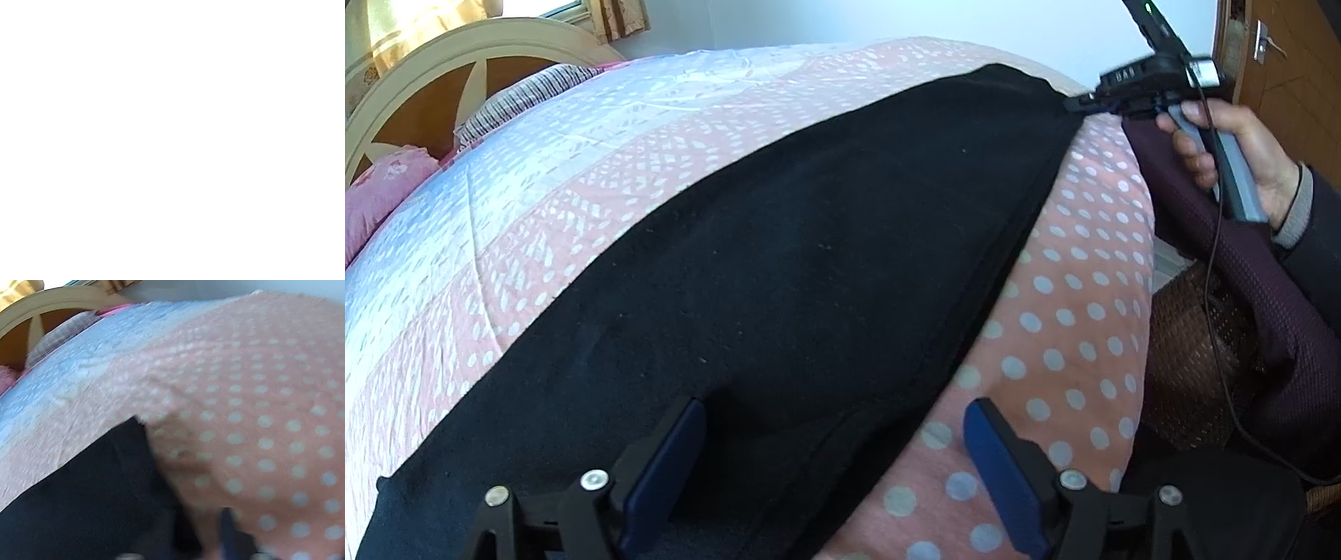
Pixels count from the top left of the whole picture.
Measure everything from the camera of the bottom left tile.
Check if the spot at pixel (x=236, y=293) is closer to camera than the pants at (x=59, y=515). no
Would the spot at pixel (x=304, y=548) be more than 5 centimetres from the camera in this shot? yes
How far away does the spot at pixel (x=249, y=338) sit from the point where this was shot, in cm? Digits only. 25.0
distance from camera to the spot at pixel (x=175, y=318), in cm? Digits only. 52.1
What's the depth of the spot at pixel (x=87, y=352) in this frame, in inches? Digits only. 26.6
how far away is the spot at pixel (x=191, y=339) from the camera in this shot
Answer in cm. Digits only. 31.4
